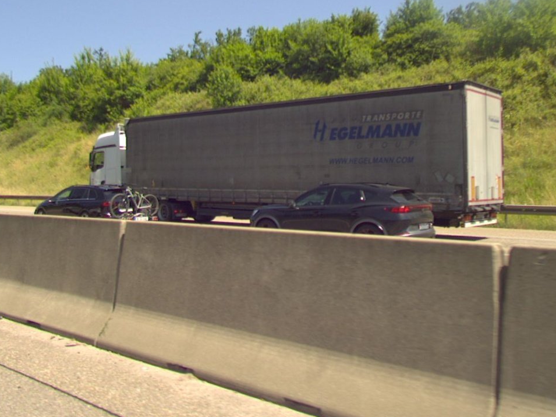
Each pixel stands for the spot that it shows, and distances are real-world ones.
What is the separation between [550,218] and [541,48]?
1695 centimetres

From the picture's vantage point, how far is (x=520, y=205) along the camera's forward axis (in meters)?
15.6

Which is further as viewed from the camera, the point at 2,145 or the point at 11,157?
the point at 2,145

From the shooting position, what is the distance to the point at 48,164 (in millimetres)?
51110

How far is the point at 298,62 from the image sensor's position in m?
45.8

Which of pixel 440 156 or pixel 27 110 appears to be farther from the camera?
pixel 27 110

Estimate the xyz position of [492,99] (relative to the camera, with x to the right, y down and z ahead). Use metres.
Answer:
(5.04, -2.50, 13.93)

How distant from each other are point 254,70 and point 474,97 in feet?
116

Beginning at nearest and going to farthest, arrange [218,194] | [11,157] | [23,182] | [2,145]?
[218,194], [23,182], [11,157], [2,145]

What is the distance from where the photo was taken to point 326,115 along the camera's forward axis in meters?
16.6

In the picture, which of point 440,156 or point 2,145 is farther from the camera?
point 2,145

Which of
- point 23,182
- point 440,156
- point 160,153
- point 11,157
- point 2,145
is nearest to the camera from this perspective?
point 440,156

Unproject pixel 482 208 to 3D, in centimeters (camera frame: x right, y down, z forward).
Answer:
(478, -1, 1398)

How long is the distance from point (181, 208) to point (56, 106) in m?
49.1

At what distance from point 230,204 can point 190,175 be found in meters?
2.04

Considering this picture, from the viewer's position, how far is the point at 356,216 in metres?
12.1

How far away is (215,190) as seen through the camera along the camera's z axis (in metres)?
19.4

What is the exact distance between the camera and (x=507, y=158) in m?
14.8

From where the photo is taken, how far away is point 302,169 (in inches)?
675

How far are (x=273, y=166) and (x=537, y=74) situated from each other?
760 inches

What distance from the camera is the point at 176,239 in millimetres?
15894

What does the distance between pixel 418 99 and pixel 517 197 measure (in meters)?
3.59

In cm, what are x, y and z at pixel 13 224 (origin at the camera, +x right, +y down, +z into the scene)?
(-317, 18, 678)
